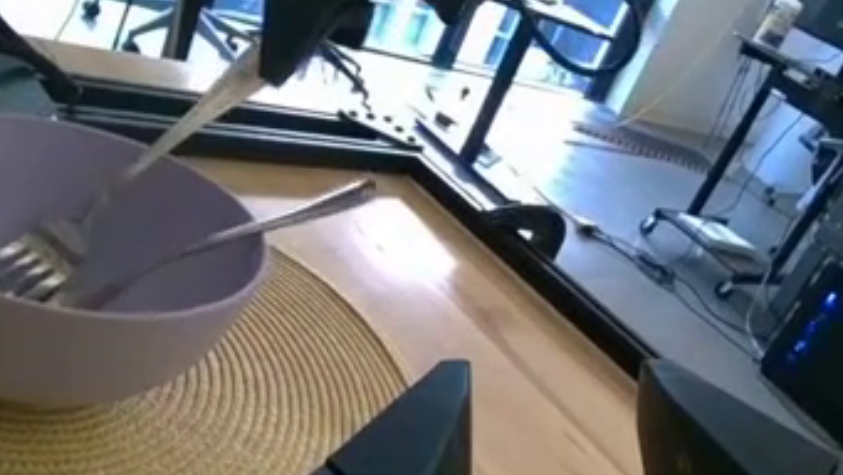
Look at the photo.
(1) Which item is closer to the fingertips of the robot's gripper, the lavender bowl near (x=55, y=345) or the metal spoon near (x=278, y=221)?
Solution: lavender bowl
(2) In this image, would the metal fork near (x=45, y=256) be right or left of the metal spoon near (x=278, y=221)?
Solution: left
(3) is the lavender bowl near (x=55, y=345) down or up from the metal fork near (x=45, y=256) in the frame
Solution: down
